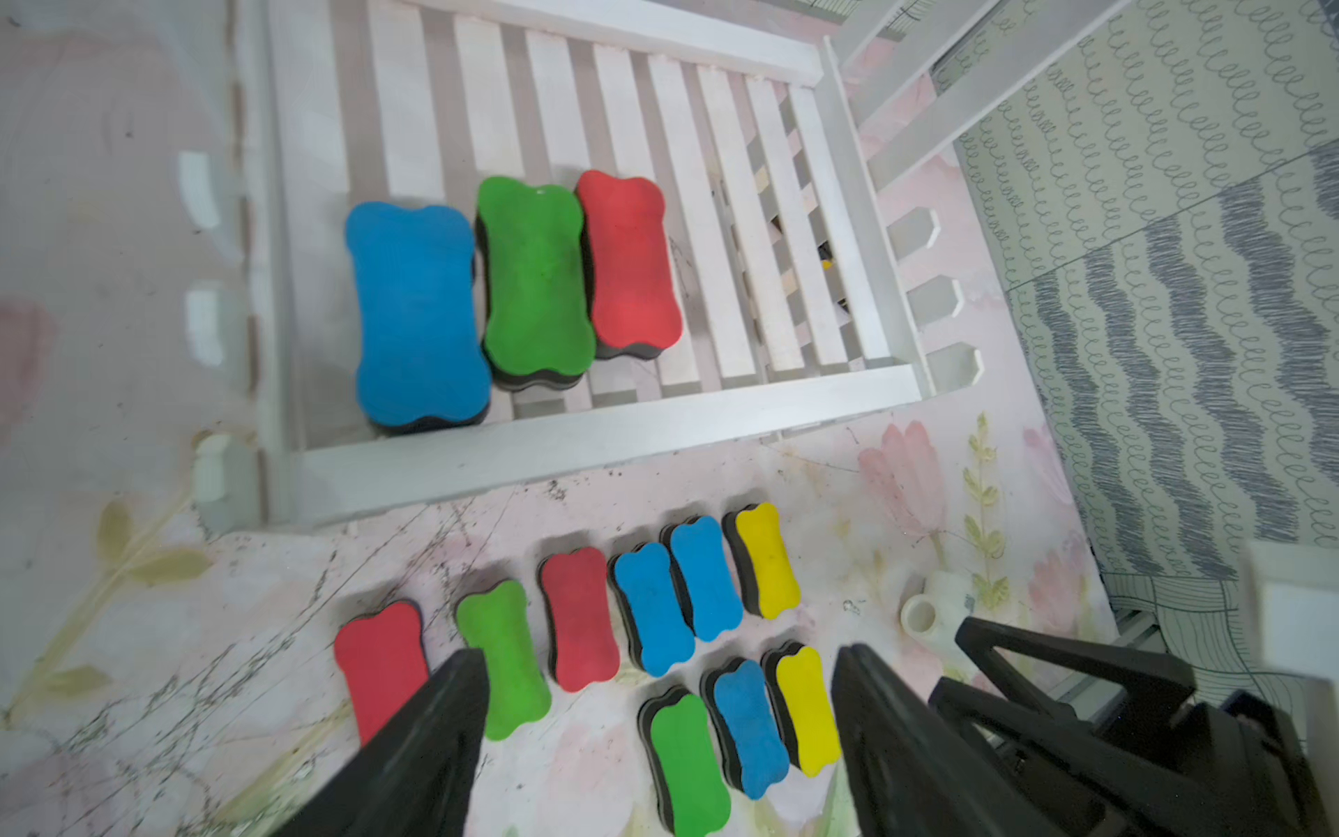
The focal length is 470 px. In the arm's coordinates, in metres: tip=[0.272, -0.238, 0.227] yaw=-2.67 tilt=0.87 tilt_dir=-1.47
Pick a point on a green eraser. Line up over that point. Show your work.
Green eraser: at (490, 614)
Going straight down, the gripper lands at: (526, 610)
Error right in the image ≈ -0.019 m
Error up in the image ≈ -0.002 m
Image right, in the arm's axes = (cos(yaw), sin(yaw)) = (cos(-2.67), sin(-2.67)) = (-0.891, -0.454)
Image up, in the arm's axes = (-sin(yaw), cos(yaw)) = (0.454, -0.891)
Move = error right × image right + error up × image up = -0.019 × (-0.891, -0.454) + (-0.002) × (0.454, -0.891) = (0.016, 0.010) m
Goal = tip + move = (0.272, -0.238) + (0.016, 0.010) = (0.288, -0.228) m
Distance to move = √(0.016² + 0.010²) = 0.019 m
Lined up already (within 0.02 m)? 0.019 < 0.02, so yes
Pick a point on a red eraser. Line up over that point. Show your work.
Red eraser: at (379, 643)
Going straight down, the gripper lands at: (526, 610)
Error right in the image ≈ -0.070 m
Error up in the image ≈ -0.012 m
Image right, in the arm's axes = (cos(yaw), sin(yaw)) = (cos(-2.67), sin(-2.67)) = (-0.891, -0.454)
Image up, in the arm's axes = (-sin(yaw), cos(yaw)) = (0.454, -0.891)
Move = error right × image right + error up × image up = -0.070 × (-0.891, -0.454) + (-0.012) × (0.454, -0.891) = (0.057, 0.042) m
Goal = tip + move = (0.272, -0.238) + (0.057, 0.042) = (0.329, -0.196) m
Distance to move = √(0.057² + 0.042²) = 0.071 m
Lined up already (within 0.02 m)? 0.071 ≥ 0.02, so no
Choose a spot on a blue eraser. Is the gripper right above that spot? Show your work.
Blue eraser: at (425, 379)
Going straight down, the gripper lands at: (526, 610)
Error right in the image ≈ -0.056 m
Error up in the image ≈ 0.071 m
Image right, in the arm's axes = (cos(yaw), sin(yaw)) = (cos(-2.67), sin(-2.67)) = (-0.891, -0.454)
Image up, in the arm's axes = (-sin(yaw), cos(yaw)) = (0.454, -0.891)
Move = error right × image right + error up × image up = -0.056 × (-0.891, -0.454) + 0.071 × (0.454, -0.891) = (0.082, -0.038) m
Goal = tip + move = (0.272, -0.238) + (0.082, -0.038) = (0.354, -0.276) m
Distance to move = √(0.082² + (-0.038)²) = 0.090 m
Lined up (within 0.02 m)? 0.090 ≥ 0.02, so no
